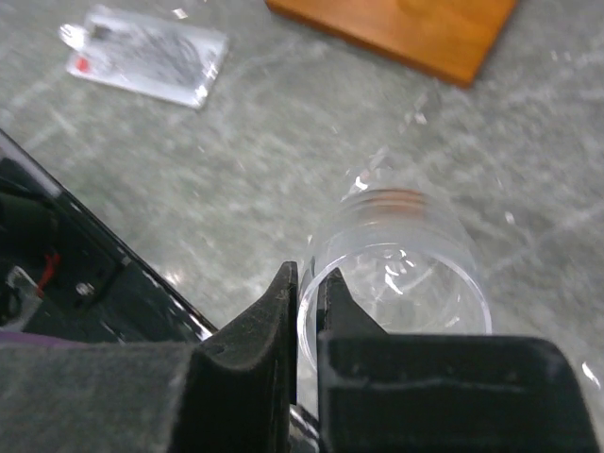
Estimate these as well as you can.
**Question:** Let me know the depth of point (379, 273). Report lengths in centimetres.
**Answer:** 33.2 cm

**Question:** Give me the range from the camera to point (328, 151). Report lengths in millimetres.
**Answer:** 367 mm

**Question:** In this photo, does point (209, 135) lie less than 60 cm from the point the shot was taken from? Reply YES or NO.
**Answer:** YES

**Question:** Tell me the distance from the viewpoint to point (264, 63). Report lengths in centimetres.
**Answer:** 40.1 cm

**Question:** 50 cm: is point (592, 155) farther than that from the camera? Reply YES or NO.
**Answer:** NO

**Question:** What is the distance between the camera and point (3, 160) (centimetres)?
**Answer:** 46.1 cm

